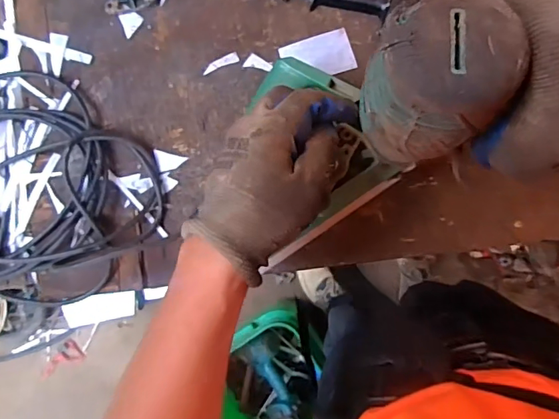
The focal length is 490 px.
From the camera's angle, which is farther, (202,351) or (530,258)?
(530,258)

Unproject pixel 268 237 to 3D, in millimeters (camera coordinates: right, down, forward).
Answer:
(-6, 16, 319)

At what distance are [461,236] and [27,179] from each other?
0.512m

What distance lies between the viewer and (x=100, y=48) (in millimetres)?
583

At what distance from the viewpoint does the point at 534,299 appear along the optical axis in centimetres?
133.1

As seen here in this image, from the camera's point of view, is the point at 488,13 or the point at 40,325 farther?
the point at 40,325

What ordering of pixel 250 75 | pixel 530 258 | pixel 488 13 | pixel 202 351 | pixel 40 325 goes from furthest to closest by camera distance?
1. pixel 40 325
2. pixel 530 258
3. pixel 250 75
4. pixel 202 351
5. pixel 488 13

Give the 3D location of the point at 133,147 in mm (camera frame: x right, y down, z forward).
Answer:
(-172, -76, 581)

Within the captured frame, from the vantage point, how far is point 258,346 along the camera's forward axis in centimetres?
125.9

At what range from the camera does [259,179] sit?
30.5 centimetres

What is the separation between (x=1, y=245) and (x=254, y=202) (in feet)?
1.455

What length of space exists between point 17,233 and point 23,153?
0.319 feet

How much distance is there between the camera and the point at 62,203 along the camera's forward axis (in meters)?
0.597

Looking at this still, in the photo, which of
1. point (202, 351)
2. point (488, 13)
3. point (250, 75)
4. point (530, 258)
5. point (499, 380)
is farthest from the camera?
point (530, 258)

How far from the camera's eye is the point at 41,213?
599 millimetres

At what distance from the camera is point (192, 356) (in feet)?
1.078

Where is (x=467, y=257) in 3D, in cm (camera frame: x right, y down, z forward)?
(51.8, 12.7, 135.8)

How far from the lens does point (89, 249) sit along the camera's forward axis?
57.6 centimetres

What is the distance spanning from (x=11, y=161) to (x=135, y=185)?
155 millimetres

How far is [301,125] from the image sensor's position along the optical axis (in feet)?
1.033

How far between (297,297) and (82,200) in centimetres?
92.8

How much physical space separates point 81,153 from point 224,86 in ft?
0.609

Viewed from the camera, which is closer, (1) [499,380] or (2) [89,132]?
(1) [499,380]
